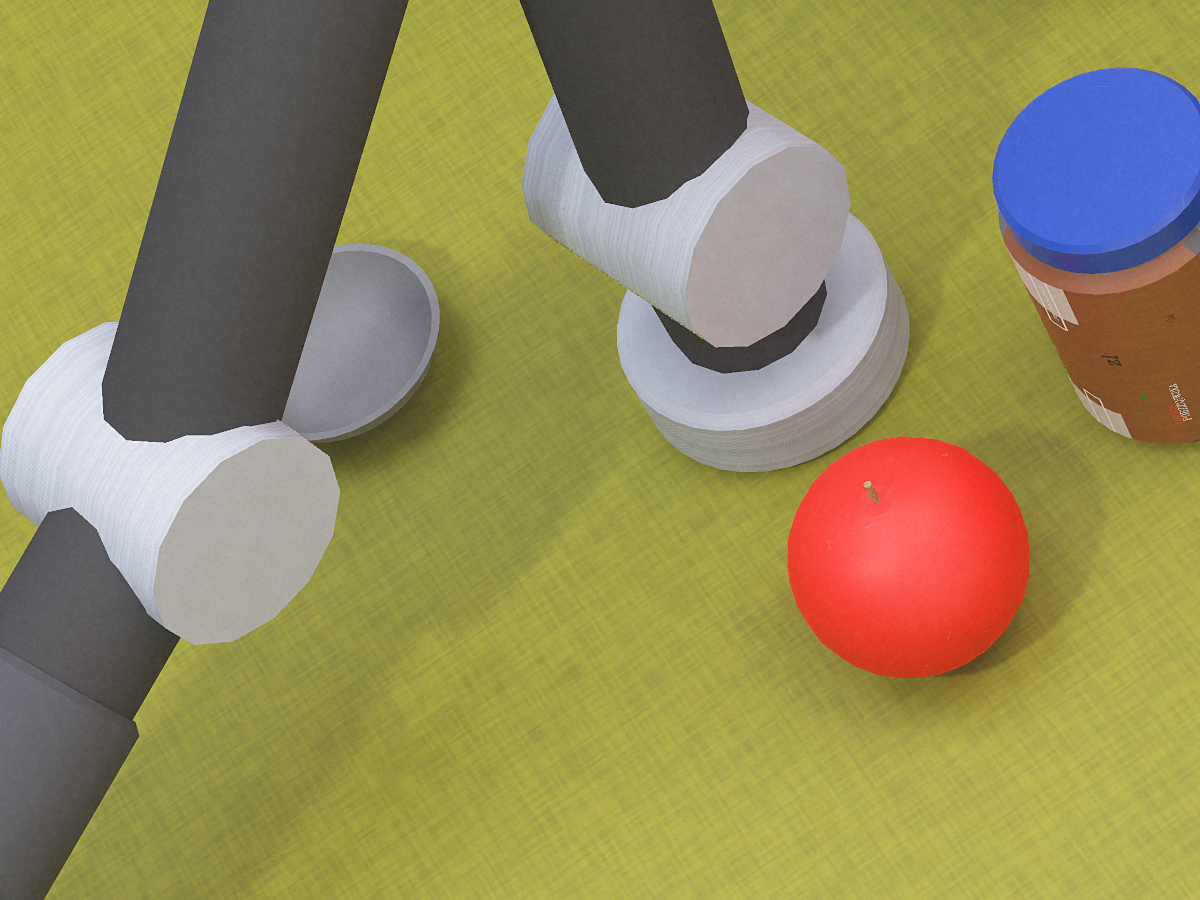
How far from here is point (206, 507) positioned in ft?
4.718

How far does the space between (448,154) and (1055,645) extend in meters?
0.329

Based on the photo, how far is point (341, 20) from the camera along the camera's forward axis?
1.376 m

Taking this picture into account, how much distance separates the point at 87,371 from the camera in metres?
1.469

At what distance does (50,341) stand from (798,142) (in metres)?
0.355

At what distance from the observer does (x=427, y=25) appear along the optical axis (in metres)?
1.765

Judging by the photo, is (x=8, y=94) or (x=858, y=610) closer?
(x=858, y=610)

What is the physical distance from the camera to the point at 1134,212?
1.467m

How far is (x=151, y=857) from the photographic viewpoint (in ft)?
5.278

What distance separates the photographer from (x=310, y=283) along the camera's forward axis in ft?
4.695

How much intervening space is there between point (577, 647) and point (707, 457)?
3.07 inches

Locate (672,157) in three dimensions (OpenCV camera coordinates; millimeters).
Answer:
(23, -92, 1497)

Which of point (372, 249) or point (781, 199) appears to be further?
point (372, 249)

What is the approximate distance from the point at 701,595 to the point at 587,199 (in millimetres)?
146

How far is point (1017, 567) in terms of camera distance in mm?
1506

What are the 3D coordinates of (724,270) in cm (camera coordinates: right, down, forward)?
(4.0, -5.7, 151.7)

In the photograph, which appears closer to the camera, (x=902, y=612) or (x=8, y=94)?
(x=902, y=612)
